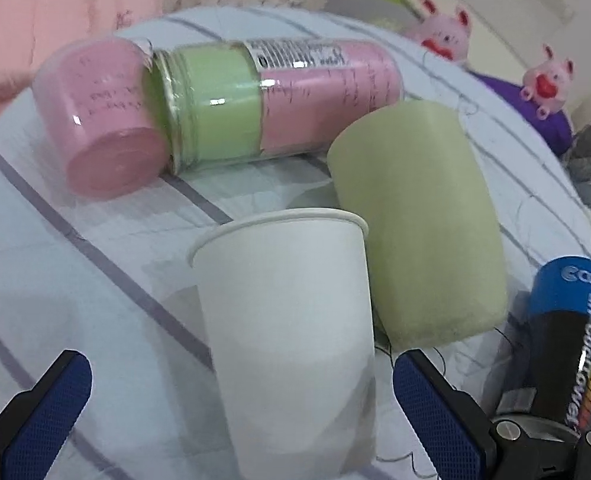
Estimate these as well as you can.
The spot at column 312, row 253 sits 11.1 cm from the camera.
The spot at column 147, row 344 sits 14.5 cm from the camera.
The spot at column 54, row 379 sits 7.7 cm from the camera.
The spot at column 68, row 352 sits 9.0 cm from the camera.
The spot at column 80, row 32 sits 52.1 cm from the camera.
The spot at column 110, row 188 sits 16.5 cm from the camera.
